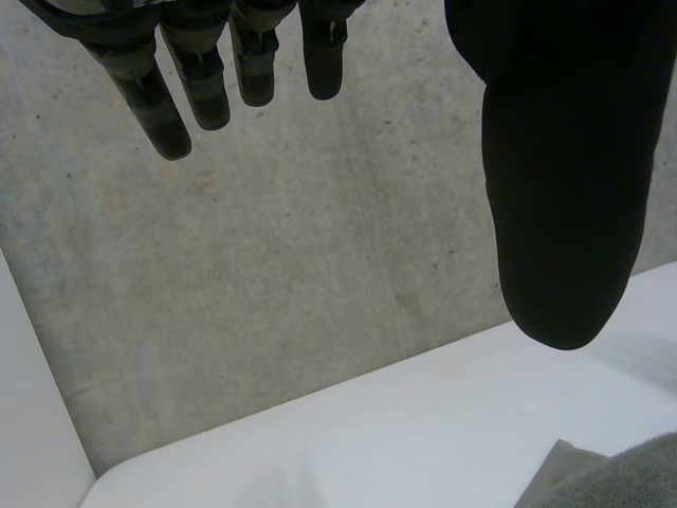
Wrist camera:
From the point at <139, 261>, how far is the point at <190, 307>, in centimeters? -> 11.1
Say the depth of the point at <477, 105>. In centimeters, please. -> 76.1
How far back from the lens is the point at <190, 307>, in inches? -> 27.4
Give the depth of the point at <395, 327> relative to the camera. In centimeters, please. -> 77.4
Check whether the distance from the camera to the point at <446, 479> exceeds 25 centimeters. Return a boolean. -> True
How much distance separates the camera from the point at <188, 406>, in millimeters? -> 712
